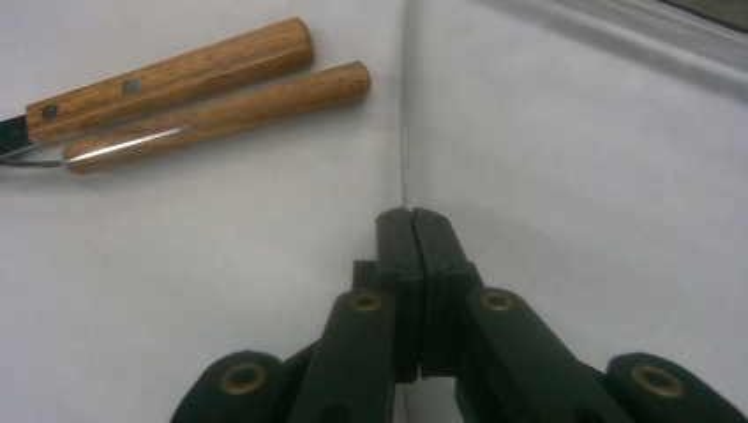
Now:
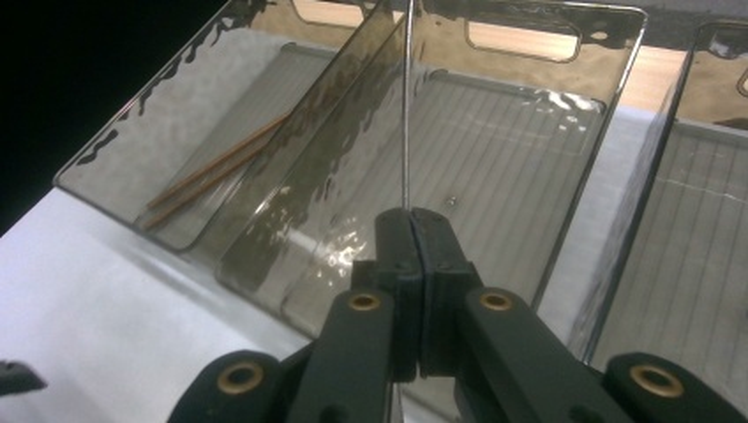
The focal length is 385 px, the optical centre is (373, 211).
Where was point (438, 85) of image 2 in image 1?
out of view
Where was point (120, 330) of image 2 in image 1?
out of view
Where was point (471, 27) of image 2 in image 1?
out of view
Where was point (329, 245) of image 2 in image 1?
out of view
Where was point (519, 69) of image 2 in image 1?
out of view
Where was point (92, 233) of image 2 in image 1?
out of view
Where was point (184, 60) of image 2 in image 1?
out of view
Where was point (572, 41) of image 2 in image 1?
out of view
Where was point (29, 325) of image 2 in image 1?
out of view
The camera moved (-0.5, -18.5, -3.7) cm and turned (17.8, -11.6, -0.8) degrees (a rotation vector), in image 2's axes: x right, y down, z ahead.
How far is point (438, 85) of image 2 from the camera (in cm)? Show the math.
Same point in image 1: out of view, so can't triangulate
Estimated depth ~ 34.5 cm
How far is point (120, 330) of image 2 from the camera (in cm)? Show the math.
Same point in image 1: out of view, so can't triangulate
Estimated depth ~ 28.9 cm
